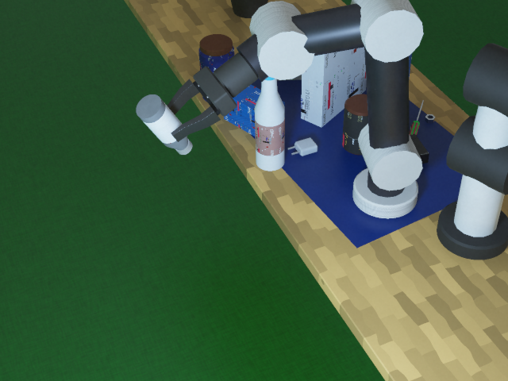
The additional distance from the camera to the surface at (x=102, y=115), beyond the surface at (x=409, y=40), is 158 cm.
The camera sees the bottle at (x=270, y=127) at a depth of 160 cm.
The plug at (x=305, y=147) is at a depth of 170 cm.
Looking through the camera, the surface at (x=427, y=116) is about 179 cm away.
